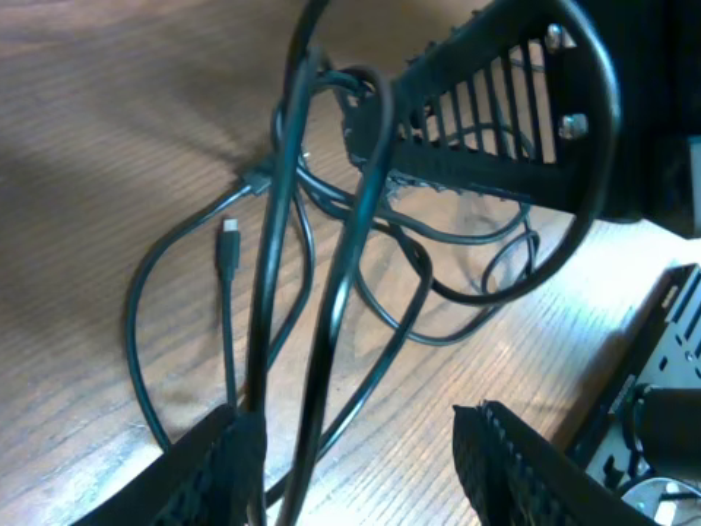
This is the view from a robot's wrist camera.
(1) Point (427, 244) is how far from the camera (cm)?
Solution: 32.8 cm
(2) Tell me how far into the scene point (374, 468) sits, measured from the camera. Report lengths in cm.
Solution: 27.2 cm
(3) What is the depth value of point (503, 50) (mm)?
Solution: 115 mm
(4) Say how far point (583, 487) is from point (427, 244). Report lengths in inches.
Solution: 10.7 in
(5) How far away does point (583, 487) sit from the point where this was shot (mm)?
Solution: 60 mm
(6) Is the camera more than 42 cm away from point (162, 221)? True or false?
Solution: false
